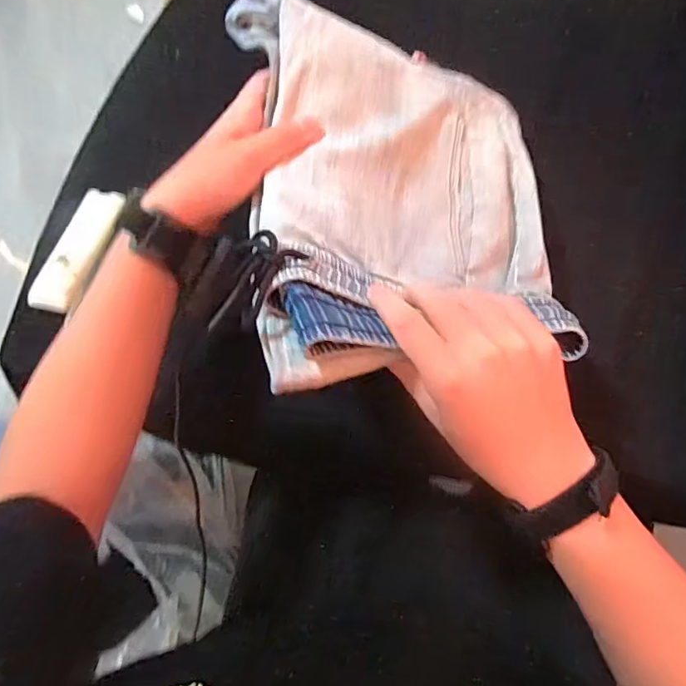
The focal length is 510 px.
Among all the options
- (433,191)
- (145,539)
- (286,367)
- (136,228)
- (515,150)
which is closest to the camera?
(286,367)

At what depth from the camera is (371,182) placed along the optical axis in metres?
0.386

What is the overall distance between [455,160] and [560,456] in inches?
10.40

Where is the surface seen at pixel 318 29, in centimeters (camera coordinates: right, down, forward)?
(-1.8, -24.4, 38.7)

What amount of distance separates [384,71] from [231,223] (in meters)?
0.184

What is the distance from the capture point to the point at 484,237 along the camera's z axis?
1.356 ft

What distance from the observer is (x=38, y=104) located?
1851 millimetres

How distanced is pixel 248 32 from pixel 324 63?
7.1 cm

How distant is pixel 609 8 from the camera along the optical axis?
0.596 metres

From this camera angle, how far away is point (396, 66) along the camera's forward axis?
1.395ft

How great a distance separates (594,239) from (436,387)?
1.613 ft

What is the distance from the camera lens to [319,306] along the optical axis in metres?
0.298

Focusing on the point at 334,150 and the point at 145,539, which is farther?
the point at 145,539

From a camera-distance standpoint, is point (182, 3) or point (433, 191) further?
point (182, 3)

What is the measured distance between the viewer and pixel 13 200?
5.702ft

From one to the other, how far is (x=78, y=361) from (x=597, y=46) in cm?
69.5

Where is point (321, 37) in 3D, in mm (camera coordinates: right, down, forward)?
(-16, -238, 387)

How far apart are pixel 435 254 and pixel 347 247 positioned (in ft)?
0.253

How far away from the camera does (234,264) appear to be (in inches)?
15.85

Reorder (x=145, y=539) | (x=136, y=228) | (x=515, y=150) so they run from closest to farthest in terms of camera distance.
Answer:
1. (x=136, y=228)
2. (x=515, y=150)
3. (x=145, y=539)

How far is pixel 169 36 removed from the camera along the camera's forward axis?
650 millimetres

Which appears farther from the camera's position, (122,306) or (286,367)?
(122,306)

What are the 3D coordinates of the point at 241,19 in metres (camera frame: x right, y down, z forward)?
(-0.080, -0.257, 0.398)
